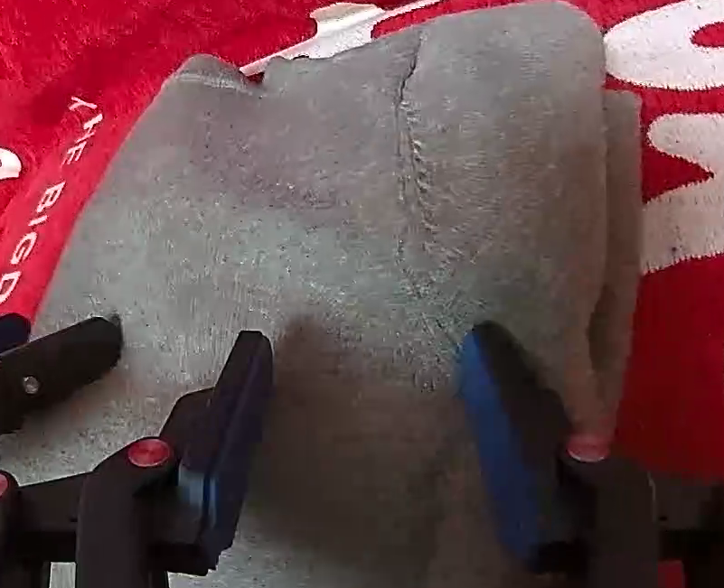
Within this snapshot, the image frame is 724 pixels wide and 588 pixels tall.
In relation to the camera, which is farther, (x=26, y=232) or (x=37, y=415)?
(x=26, y=232)

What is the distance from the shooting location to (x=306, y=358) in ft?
0.449

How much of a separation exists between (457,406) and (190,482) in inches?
2.37

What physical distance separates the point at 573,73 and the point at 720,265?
0.070m

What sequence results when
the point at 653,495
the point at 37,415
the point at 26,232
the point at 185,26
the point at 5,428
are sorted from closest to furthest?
the point at 653,495 → the point at 5,428 → the point at 37,415 → the point at 185,26 → the point at 26,232

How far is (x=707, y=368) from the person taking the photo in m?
0.125

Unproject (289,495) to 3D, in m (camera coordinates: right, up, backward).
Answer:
(-0.017, -0.048, -0.124)

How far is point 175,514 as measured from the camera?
0.250ft

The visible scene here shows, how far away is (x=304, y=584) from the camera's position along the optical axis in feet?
0.372

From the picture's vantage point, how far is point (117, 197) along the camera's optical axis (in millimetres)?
198

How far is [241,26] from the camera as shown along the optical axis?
0.302 metres

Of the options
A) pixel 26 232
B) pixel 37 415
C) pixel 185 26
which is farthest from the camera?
pixel 26 232

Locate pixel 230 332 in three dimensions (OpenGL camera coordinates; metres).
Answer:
(-0.035, -0.011, -0.148)

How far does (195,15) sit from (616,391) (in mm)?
296

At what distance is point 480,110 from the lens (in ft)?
0.471

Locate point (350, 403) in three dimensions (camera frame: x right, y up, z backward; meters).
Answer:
(-0.003, -0.026, -0.128)

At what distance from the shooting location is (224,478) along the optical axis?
85mm

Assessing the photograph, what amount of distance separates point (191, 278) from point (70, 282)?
68 mm

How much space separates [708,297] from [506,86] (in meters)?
0.083

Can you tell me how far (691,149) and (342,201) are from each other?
0.381ft

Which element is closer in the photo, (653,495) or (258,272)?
(653,495)

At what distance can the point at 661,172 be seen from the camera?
6.21 inches

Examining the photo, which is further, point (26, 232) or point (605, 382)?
point (26, 232)
